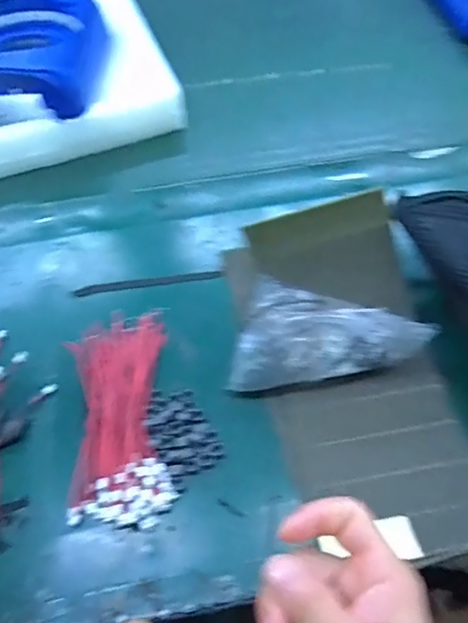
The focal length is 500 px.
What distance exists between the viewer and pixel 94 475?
35.4 centimetres

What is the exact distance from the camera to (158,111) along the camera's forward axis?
0.563 meters

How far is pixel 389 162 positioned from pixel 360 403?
288mm

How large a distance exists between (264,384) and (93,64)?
1.477 feet

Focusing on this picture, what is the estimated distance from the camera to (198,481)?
1.170 ft

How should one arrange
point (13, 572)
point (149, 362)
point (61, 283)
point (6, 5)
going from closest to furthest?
1. point (13, 572)
2. point (149, 362)
3. point (61, 283)
4. point (6, 5)

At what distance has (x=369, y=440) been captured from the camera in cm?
36.8

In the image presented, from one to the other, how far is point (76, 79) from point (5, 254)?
0.719 feet

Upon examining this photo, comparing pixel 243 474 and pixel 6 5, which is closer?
pixel 243 474

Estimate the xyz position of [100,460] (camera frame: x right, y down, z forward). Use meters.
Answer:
(-0.096, 0.108, 0.359)

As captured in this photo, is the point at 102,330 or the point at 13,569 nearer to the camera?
the point at 13,569

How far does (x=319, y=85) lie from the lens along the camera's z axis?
0.646m

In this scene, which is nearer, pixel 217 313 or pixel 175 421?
pixel 175 421

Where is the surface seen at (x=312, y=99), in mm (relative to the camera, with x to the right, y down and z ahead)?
(99, -264, 648)

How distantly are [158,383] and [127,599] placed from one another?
0.155m

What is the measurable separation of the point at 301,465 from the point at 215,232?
244 millimetres

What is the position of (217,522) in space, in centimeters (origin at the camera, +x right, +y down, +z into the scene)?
(-1.1, 14.8, 34.3)

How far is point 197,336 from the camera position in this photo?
429 millimetres

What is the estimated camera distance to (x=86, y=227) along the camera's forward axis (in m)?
0.508

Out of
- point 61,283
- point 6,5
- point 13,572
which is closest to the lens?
point 13,572

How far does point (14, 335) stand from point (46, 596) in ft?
0.694

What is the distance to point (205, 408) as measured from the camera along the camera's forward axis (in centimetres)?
38.6

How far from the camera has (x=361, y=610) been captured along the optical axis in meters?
0.222
